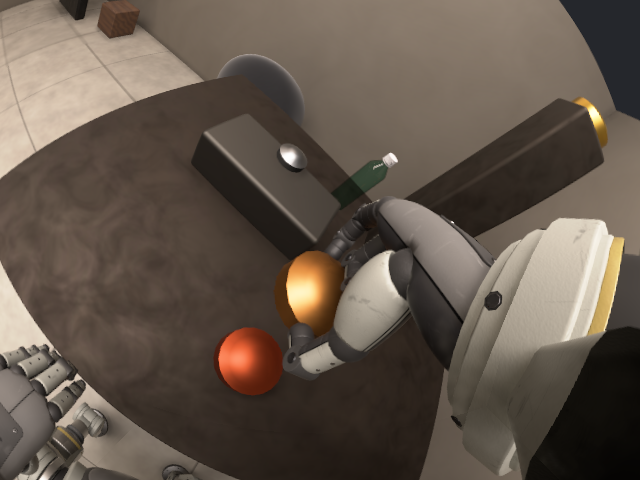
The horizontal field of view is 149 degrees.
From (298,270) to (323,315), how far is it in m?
0.029

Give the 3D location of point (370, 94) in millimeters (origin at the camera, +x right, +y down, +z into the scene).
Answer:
(248, -714, 1048)

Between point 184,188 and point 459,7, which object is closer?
point 184,188

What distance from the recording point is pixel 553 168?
0.929ft

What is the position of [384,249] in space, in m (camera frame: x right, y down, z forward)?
(0.035, 0.005, 0.131)

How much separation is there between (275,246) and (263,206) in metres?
0.078

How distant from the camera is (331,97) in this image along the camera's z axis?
112.8 cm

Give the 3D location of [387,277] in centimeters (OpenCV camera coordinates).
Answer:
(2.1, 1.2, 7.5)

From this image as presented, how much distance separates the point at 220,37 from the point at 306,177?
142.3 cm

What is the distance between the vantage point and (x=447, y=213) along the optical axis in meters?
0.435

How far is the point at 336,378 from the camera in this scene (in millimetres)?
371

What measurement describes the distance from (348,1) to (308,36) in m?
0.279

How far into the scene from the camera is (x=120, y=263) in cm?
24.1

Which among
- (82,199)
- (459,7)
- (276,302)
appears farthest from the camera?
(459,7)

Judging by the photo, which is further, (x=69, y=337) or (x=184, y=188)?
(x=184, y=188)

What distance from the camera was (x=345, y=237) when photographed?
163 millimetres

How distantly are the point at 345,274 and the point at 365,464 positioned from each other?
1.429 ft

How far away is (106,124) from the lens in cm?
27.7

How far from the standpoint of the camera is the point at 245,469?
215 mm

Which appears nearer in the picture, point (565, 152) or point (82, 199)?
point (82, 199)

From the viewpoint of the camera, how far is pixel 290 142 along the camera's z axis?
0.568 meters

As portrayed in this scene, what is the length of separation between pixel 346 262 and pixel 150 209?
0.999ft

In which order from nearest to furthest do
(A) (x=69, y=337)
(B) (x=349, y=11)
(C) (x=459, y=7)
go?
1. (A) (x=69, y=337)
2. (C) (x=459, y=7)
3. (B) (x=349, y=11)
